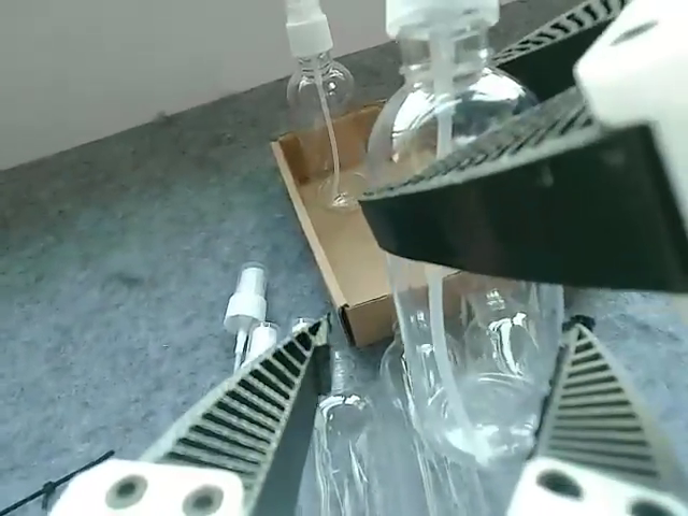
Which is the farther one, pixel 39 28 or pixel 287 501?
pixel 39 28

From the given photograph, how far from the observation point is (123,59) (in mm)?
404

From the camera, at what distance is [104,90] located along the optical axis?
0.42 meters

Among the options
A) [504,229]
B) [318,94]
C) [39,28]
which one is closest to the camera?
[504,229]

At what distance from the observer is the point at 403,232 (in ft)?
0.28

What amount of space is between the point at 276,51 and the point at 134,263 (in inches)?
9.13

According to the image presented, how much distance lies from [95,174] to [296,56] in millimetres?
234

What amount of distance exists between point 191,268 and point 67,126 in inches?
8.44

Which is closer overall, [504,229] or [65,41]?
[504,229]

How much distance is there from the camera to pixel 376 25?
44.7 centimetres

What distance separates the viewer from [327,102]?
27.8cm

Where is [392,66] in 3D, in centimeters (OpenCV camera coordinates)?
(4.4, -17.0, 43.3)

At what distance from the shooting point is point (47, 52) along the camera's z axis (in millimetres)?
383

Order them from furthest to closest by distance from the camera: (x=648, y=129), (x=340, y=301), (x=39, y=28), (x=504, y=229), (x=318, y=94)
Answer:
(x=39, y=28)
(x=318, y=94)
(x=340, y=301)
(x=504, y=229)
(x=648, y=129)

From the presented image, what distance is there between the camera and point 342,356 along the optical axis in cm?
26.3

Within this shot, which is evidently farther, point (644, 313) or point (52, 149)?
point (52, 149)

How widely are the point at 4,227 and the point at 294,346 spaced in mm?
361

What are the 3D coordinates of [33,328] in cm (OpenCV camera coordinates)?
(-19.7, 4.5, 30.9)

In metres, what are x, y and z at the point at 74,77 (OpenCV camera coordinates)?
(-0.222, -0.148, 0.403)

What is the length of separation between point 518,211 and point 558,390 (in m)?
0.05

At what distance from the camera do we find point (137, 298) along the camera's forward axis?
1.021 ft

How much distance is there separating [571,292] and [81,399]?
276 mm

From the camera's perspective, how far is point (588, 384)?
0.307 feet
